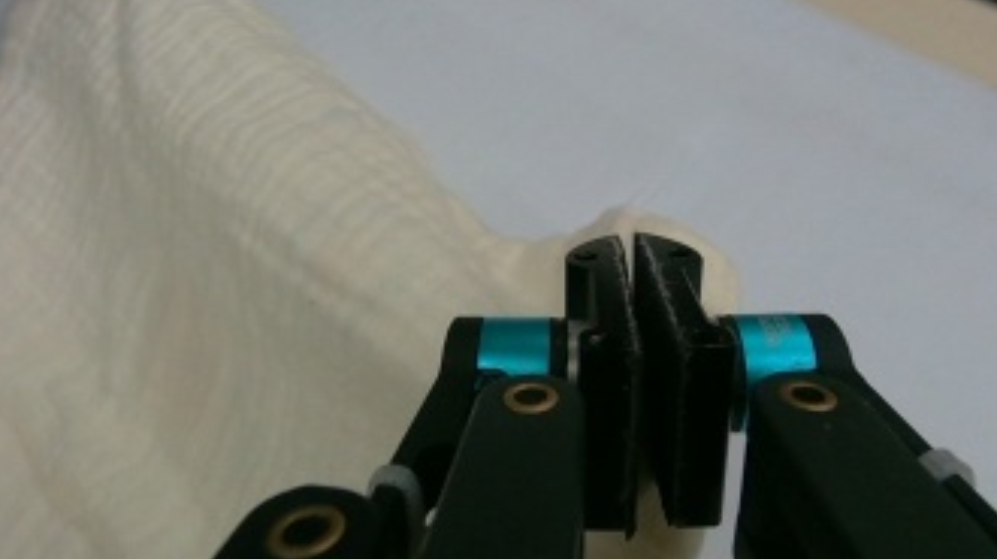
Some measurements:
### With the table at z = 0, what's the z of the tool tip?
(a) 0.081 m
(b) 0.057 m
a

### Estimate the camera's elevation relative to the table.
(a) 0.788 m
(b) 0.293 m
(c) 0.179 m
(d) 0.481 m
c

